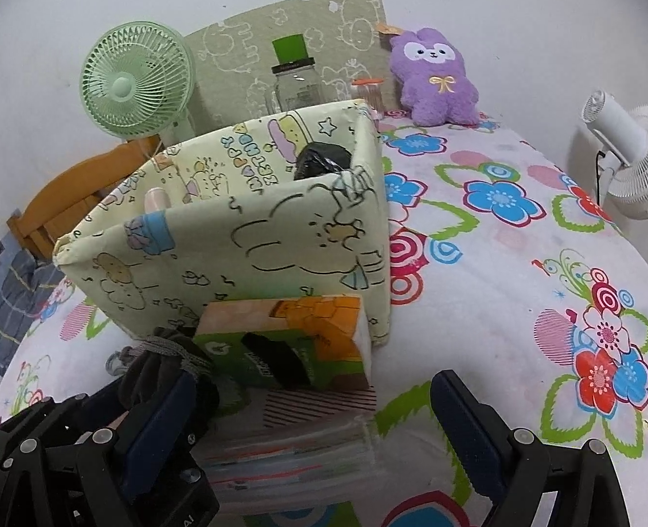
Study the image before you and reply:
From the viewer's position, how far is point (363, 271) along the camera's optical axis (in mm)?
121

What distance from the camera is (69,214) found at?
72.8 centimetres

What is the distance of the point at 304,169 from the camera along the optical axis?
0.209 m

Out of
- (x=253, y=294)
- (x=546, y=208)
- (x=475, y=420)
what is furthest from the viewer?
(x=546, y=208)

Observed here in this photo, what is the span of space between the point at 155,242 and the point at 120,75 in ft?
1.365

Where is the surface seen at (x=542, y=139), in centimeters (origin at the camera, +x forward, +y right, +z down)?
(53.1, 52.0, -30.8)

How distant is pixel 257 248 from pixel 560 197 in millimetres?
295

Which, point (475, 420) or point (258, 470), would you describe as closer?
point (475, 420)

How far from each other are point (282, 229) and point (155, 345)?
93 millimetres

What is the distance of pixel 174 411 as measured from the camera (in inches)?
3.26

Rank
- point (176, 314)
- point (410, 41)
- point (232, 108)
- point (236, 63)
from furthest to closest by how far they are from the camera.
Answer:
point (232, 108) → point (236, 63) → point (410, 41) → point (176, 314)

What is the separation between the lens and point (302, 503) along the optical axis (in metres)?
0.085

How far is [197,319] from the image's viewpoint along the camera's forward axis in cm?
16.1

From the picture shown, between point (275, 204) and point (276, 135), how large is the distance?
0.153 m

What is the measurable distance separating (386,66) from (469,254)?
0.496 meters

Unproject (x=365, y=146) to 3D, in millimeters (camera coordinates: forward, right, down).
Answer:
(117, 17, -49)

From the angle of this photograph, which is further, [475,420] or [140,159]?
[140,159]

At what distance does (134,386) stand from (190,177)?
20.0cm

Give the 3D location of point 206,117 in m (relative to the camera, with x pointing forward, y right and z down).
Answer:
(0.589, -0.262, -0.338)

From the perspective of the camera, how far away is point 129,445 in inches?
2.24

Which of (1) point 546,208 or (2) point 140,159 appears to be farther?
(2) point 140,159

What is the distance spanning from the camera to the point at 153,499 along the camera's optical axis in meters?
0.056

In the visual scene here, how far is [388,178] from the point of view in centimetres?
30.6
